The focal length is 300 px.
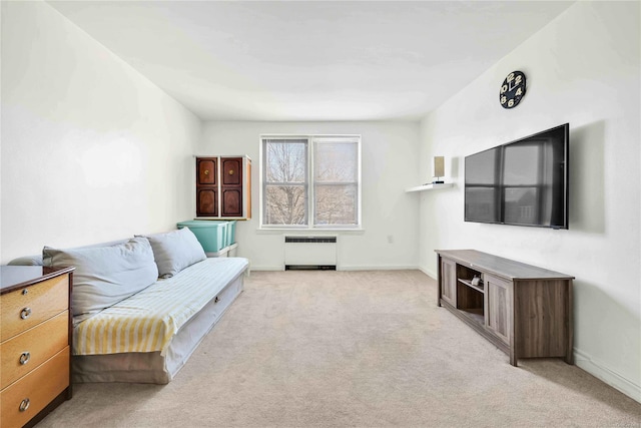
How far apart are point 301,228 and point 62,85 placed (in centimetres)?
360

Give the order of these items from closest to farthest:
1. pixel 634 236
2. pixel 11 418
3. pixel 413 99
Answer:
pixel 11 418 < pixel 634 236 < pixel 413 99

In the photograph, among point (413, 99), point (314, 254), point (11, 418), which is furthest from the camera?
point (314, 254)

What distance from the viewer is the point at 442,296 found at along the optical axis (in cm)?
335

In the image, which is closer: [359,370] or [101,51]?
[359,370]

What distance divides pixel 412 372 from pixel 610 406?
42.1 inches

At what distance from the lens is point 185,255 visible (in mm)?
3326

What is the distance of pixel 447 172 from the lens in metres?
4.17

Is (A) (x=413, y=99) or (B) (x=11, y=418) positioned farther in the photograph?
(A) (x=413, y=99)

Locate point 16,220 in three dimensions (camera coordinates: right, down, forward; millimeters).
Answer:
(-1958, 39, 1949)

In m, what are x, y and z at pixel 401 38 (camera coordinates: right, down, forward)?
(0.69, -1.50, 2.59)

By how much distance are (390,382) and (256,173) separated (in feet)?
13.2

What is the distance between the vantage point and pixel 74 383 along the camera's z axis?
1.92m

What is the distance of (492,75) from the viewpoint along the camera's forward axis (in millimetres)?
3164

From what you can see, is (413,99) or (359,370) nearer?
(359,370)

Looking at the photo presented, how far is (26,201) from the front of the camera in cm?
201

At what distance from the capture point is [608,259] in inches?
76.6

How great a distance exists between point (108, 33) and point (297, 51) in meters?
1.58

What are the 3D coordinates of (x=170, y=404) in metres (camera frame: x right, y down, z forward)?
(-0.85, 1.08, 1.72)

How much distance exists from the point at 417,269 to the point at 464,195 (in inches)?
75.5

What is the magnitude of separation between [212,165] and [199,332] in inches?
116

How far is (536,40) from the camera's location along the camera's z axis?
253cm

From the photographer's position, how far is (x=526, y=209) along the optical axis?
2.48 metres
